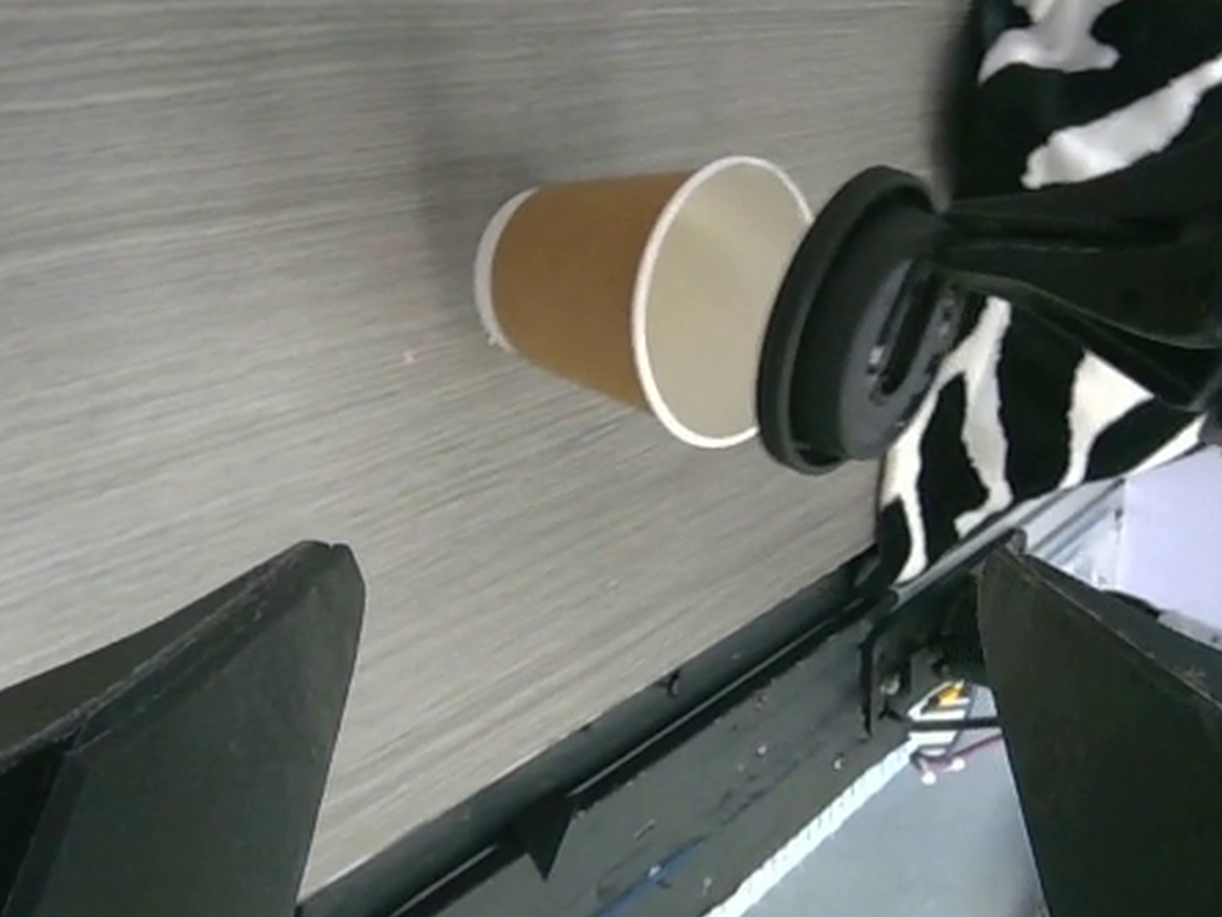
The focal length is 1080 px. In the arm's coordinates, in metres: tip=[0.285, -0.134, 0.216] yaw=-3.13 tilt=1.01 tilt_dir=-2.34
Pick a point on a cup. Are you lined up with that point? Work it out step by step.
Cup: at (630, 284)
Where the gripper would land if lowered straight down: (91, 377)
Offset right in the image ~ 0.112 m
Offset up in the image ~ 0.022 m
Image right, in the arm's axes = (cos(yaw), sin(yaw)) = (cos(-3.13), sin(-3.13)) = (-1.000, -0.012)
Image up, in the arm's axes = (-sin(yaw), cos(yaw)) = (0.012, -1.000)
Move = offset right * image right + offset up * image up = 0.112 * (-1.000, -0.012) + 0.022 * (0.012, -1.000) = (-0.112, -0.023) m
Goal = tip + move = (0.285, -0.134) + (-0.112, -0.023) = (0.173, -0.157) m
Distance to move = sqrt((-0.112)**2 + (-0.023)**2) = 0.114 m
Lined up (within 0.02 m)? 0.114 >= 0.02, so no
